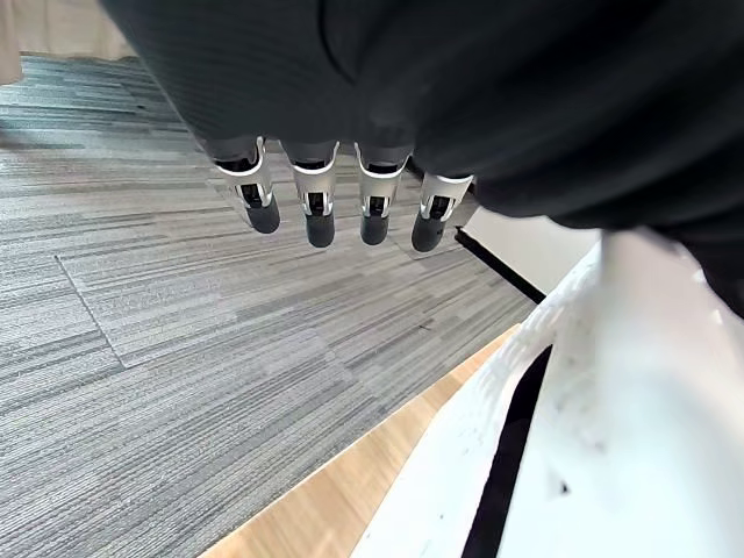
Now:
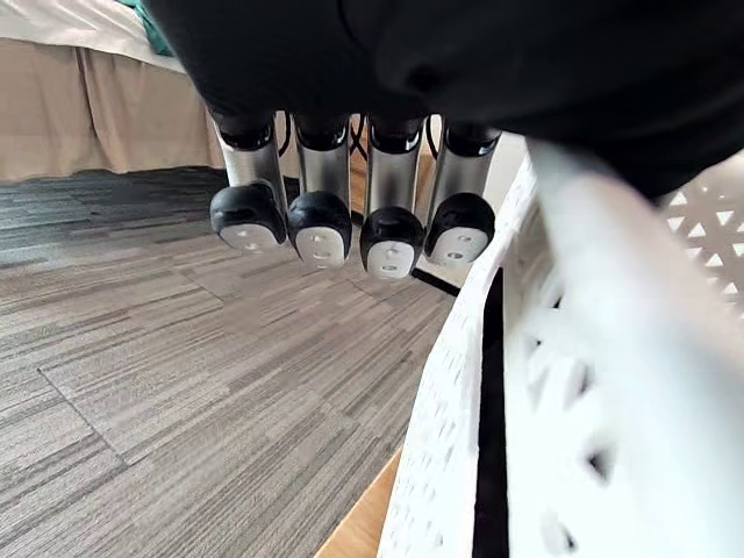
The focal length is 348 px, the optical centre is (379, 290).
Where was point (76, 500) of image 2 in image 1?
[68, 389]
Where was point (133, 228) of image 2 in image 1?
[175, 131]
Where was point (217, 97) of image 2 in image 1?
on the gripper
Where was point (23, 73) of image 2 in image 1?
out of view
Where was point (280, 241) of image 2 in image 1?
moved
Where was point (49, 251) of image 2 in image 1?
[87, 139]
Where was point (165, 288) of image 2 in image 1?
[194, 200]
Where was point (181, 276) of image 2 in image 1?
[214, 191]
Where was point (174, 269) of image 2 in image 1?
[209, 182]
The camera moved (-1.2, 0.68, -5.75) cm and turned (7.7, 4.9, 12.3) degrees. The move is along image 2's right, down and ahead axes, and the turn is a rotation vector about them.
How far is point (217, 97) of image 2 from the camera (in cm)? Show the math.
In image 1: it moves with the camera, so can't triangulate
Depth by eye ≈ 6.1 cm
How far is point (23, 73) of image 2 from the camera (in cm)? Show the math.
In image 1: out of view, so can't triangulate
Depth by eye ≈ 74.5 cm
